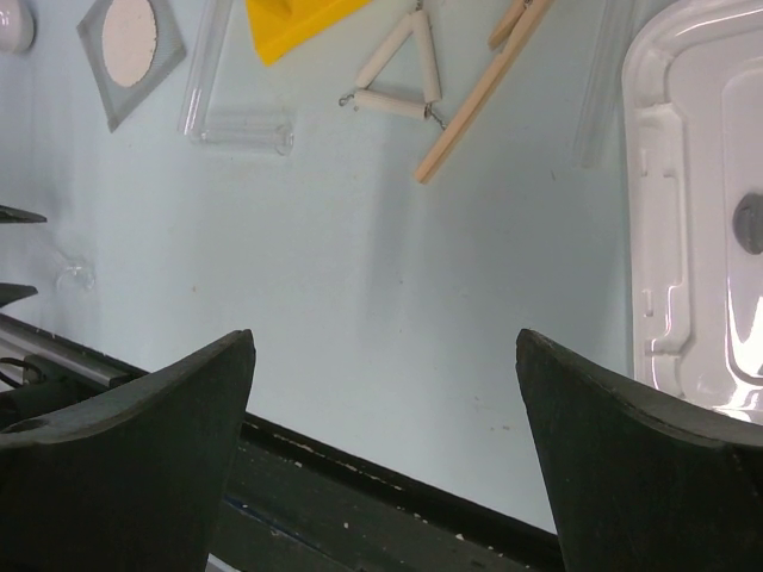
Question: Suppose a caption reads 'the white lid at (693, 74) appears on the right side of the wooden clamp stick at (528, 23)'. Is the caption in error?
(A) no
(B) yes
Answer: A

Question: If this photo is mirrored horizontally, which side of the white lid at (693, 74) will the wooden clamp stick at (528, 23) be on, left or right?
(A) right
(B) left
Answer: A

